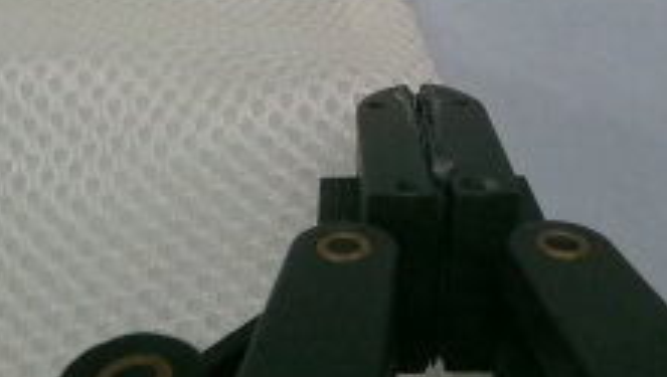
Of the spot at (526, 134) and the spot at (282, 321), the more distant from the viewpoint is the spot at (526, 134).
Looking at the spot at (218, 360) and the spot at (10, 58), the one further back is the spot at (10, 58).
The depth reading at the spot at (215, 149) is fourteen centimetres.
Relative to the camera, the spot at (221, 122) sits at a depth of fourteen centimetres.
